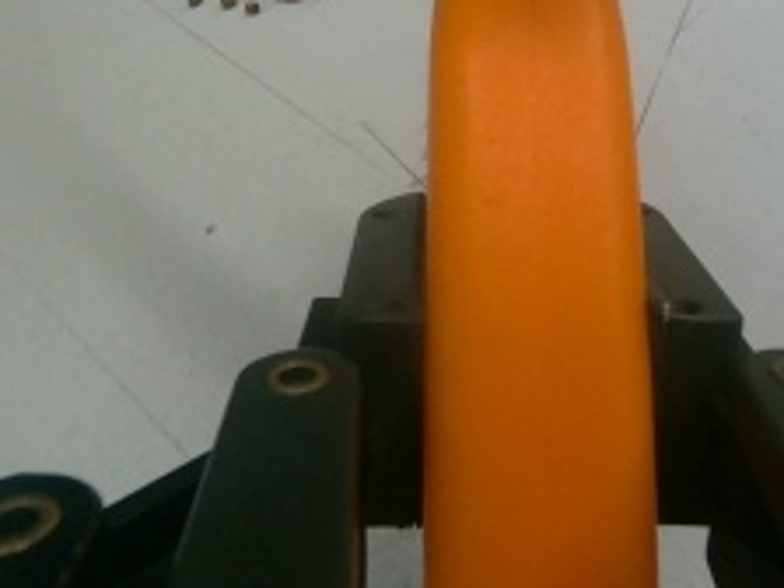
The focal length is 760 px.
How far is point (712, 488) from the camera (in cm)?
7.7
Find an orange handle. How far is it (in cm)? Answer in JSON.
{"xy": [537, 509], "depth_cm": 7.1}
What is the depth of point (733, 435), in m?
0.072
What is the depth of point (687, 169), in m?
0.224
